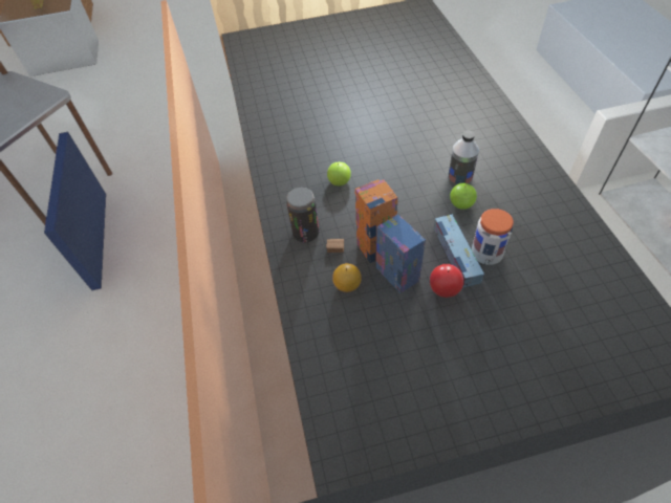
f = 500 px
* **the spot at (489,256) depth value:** 1182 millimeters.
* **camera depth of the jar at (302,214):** 1195 millimeters.
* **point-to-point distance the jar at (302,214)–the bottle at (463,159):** 452 millimeters.
